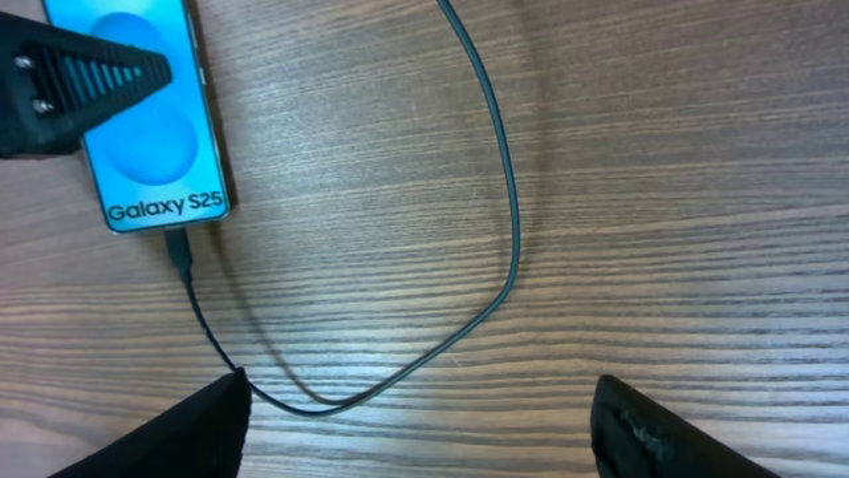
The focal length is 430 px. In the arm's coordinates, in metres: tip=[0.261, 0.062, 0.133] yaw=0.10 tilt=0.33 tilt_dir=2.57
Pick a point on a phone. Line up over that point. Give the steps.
Phone: at (151, 150)
Going straight down, the gripper lands at: (492, 246)
Offset right in the image ≈ -0.199 m
Offset up in the image ≈ 0.049 m
Image right, in the arm's axes = (cos(yaw), sin(yaw)) = (cos(0.10), sin(0.10)) = (0.995, 0.100)
Image up, in the arm's axes = (-sin(yaw), cos(yaw)) = (-0.100, 0.995)
Move = offset right · image right + offset up · image up = -0.199 · (0.995, 0.100) + 0.049 · (-0.100, 0.995) = (-0.203, 0.029) m
Goal = tip + move = (0.261, 0.062) + (-0.203, 0.029) = (0.058, 0.091) m
Distance to move = √((-0.203)² + 0.029²) = 0.205 m
Already lined up (within 0.02 m)? 0.205 ≥ 0.02, so no
